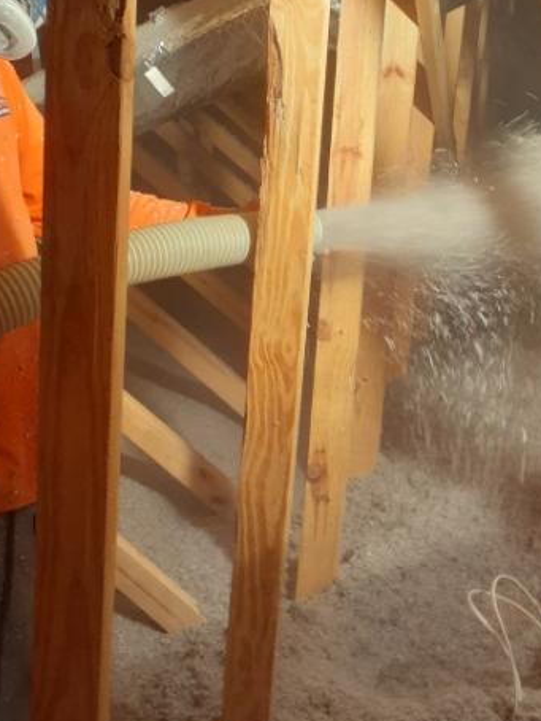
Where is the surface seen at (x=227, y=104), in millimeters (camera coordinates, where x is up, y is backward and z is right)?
(935, -4065, -155)

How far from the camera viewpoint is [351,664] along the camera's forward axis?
9.05ft

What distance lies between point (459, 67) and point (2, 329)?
2.08 meters

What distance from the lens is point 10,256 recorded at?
190 cm

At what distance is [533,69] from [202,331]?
175 cm

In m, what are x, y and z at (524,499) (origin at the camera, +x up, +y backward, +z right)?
(-0.41, -3.26, 0.75)

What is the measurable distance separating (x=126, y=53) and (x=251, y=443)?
1.14 meters

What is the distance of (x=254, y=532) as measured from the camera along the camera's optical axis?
207cm

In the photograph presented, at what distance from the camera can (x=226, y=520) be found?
11.4 ft

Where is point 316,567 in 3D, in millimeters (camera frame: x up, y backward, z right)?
(-543, -2964, 124)

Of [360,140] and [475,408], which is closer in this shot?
[360,140]

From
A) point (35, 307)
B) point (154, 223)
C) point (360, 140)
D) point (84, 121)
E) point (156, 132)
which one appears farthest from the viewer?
point (156, 132)

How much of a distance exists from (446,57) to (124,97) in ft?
6.40

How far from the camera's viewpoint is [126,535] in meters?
3.36

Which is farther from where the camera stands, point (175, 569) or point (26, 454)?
point (175, 569)

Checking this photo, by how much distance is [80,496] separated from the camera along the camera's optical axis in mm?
1115

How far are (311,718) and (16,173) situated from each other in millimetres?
1362

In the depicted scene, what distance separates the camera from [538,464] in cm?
336

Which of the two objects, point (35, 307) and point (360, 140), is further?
point (360, 140)

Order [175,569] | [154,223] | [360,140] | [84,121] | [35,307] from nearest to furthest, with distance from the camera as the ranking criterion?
[84,121] → [35,307] → [154,223] → [360,140] → [175,569]

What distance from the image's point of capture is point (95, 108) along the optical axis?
0.97 metres

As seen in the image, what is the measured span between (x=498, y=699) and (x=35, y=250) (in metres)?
1.44

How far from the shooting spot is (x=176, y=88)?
268cm
